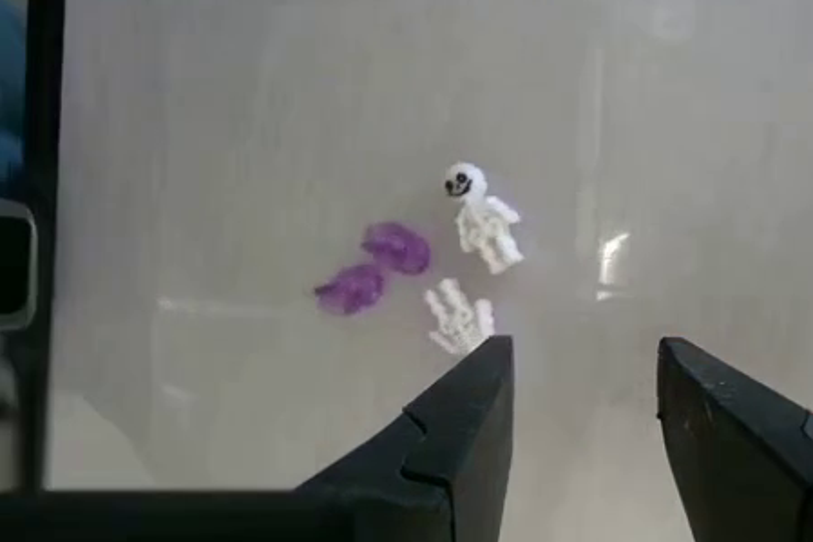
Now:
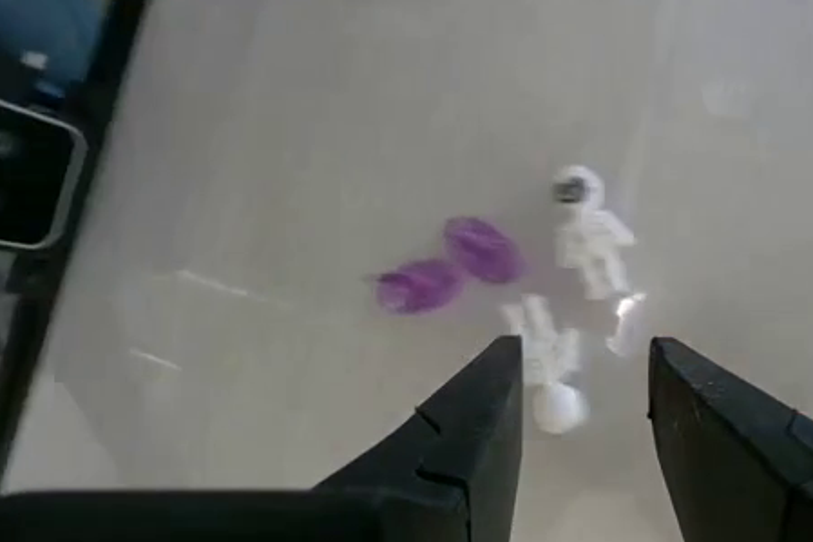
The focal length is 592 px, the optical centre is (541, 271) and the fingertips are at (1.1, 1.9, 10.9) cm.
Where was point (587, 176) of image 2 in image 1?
[469, 171]
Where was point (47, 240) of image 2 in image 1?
[28, 315]
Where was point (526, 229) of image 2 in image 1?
[430, 223]
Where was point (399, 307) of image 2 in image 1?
[340, 310]
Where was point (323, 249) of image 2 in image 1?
[267, 271]
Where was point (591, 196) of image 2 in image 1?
[475, 186]
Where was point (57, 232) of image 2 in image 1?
[33, 306]
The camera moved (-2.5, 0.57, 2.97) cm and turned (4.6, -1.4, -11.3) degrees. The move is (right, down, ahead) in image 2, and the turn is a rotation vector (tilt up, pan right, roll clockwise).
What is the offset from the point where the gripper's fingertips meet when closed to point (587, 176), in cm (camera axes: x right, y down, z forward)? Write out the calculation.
Same point in image 1: (469, 171)
Lens distortion: small
Without the rotation = (469, 171) rotated by (-4.6, 1.4, 11.3) degrees = (500, 209)
Parallax in x = 500 − 587 = -87 px
Pixels from centre = 500 − 541 = -41 px
Depth = (focal length × move right − pixels from centre × move ahead) ÷ parallax = (592 × (-2.5) − (-41) × 2.97) ÷ (-87) = (-1480 − (-121.77)) ÷ (-87) = -1358.23 ÷ (-87) = 15.6 cm
Right of the camera = (x − centre x) × depth ÷ focal length = (587 − 541) × 15.6 ÷ 592 = 1.2 cm
Down from the camera = (y − centre y) × depth ÷ focal length = (176 − 271) × 15.6 ÷ 592 = -2.5 cm
From the fingertips = (right, down, depth) − fingertips = (1.2, -2.5, 15.6) − (1.1, 1.9, 10.9) = (0.1, -4.4, 4.7) cm
Between the fingers? no
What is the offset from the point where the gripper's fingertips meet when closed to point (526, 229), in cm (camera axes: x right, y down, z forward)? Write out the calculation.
Same point in image 1: (430, 223)
Lens distortion: small
Without the rotation = (430, 223) rotated by (-4.6, 1.4, 11.3) degrees = (452, 251)
Parallax in x = 452 − 526 = -74 px
Pixels from centre = 452 − 541 = -89 px
Depth = (focal length × move right − pixels from centre × move ahead) ÷ parallax = (592 × (-2.5) − (-89) × 2.97) ÷ (-74) = (-1480 − (-264.33)) ÷ (-74) = -1215.67 ÷ (-74) = 16.4 cm
Right of the camera = (x − centre x) × depth ÷ focal length = (526 − 541) × 16.4 ÷ 592 = -0.4 cm
Down from the camera = (y − centre y) × depth ÷ focal length = (229 − 271) × 16.4 ÷ 592 = -1.2 cm
From the fingertips = (right, down, depth) − fingertips = (-0.4, -1.2, 16.4) − (1.1, 1.9, 10.9) = (-1.5, -3.1, 5.5) cm
Between the fingers? no
